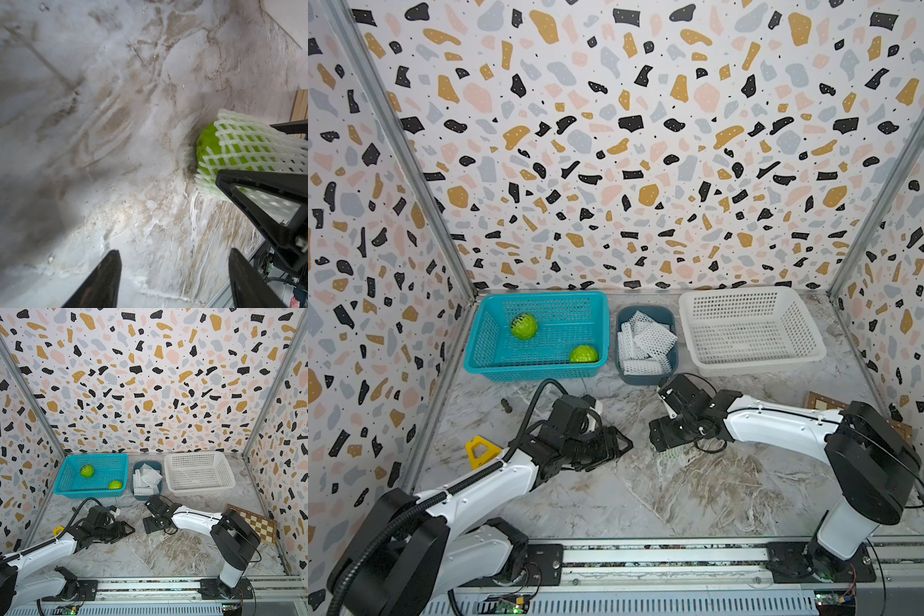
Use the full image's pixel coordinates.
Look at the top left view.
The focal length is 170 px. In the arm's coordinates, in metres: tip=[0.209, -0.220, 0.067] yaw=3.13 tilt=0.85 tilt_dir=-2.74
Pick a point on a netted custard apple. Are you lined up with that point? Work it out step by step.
Netted custard apple: at (239, 149)
Going straight down, the gripper lands at: (125, 222)
Offset right in the picture ≈ 0.081 m
Offset up in the picture ≈ 0.049 m
Picture right, in the arm's axes = (cos(yaw), sin(yaw)) = (cos(3.13), sin(3.13)) = (-1.000, 0.012)
Picture up, in the arm's axes = (-sin(yaw), cos(yaw)) = (-0.012, -1.000)
Move = offset right × picture right + offset up × picture up = 0.081 × (-1.000, 0.012) + 0.049 × (-0.012, -1.000) = (-0.082, -0.048) m
New position = tip + move = (0.209, -0.220) + (-0.082, -0.048) = (0.127, -0.268) m
Length of the move = √((-0.082)² + (-0.048)²) = 0.095 m
Lined up (within 0.02 m)? 0.095 ≥ 0.02, so no
